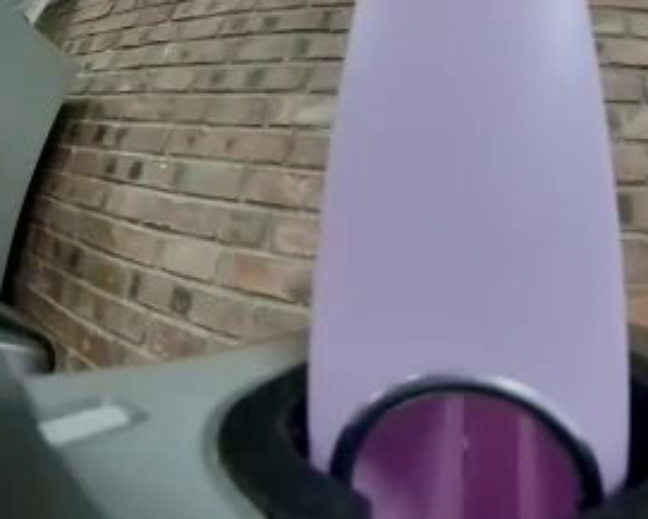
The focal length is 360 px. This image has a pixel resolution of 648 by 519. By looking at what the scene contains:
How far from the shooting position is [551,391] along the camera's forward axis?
0.204 ft

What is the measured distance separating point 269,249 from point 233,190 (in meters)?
0.11

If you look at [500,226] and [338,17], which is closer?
[500,226]

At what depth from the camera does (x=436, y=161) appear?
0.233ft

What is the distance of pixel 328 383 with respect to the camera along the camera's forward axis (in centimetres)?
8.3

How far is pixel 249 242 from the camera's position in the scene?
526mm

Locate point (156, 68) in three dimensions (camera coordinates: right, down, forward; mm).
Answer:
(-365, -349, 700)

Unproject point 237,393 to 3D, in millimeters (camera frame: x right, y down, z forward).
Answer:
(-18, 27, 81)

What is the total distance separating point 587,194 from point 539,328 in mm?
29

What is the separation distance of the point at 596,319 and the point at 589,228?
18 millimetres

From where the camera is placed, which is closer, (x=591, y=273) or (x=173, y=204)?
(x=591, y=273)

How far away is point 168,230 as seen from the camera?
1.958 feet

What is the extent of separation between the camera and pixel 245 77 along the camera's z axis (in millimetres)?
586

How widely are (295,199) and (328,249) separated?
1.411 feet

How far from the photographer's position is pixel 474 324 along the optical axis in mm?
69

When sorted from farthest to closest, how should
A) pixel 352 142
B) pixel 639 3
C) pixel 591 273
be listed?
pixel 639 3 → pixel 352 142 → pixel 591 273

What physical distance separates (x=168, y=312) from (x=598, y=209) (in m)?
0.59

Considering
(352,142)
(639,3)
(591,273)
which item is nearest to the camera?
(591,273)

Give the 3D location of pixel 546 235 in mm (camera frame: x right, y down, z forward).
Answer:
(42, -2, 62)

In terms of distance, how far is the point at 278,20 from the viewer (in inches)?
22.96

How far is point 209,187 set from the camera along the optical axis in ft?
1.88

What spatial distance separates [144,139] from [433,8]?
0.71m
